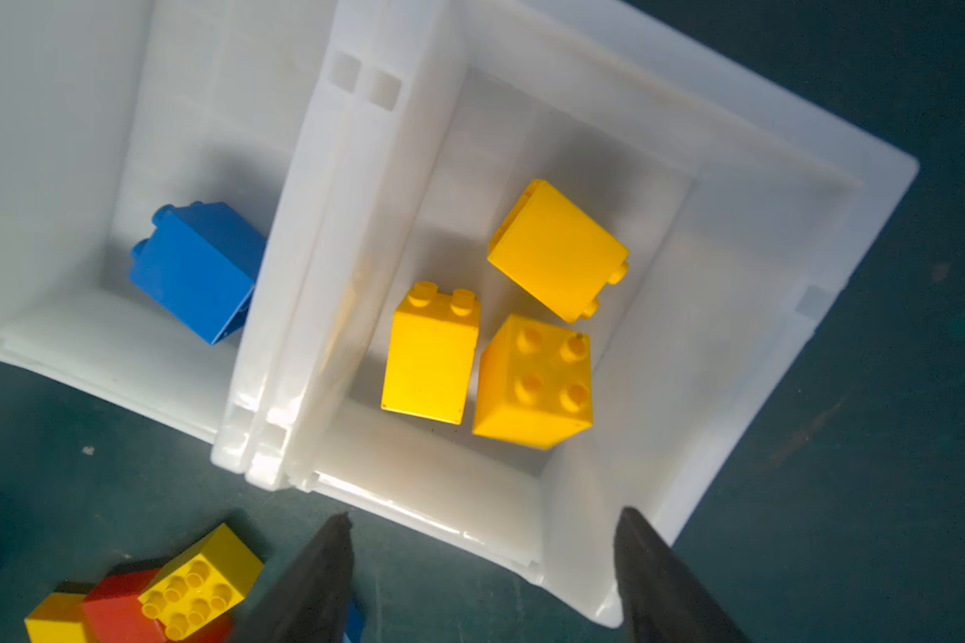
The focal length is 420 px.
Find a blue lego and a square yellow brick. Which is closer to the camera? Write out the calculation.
Blue lego: pixel (196, 267), depth ≈ 15.2 cm
Square yellow brick: pixel (200, 585), depth ≈ 21.1 cm
Comparison: 15.2 < 21.1
Answer: blue lego
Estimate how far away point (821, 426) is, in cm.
19.5
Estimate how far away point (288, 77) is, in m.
0.165
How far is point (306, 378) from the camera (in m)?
0.114
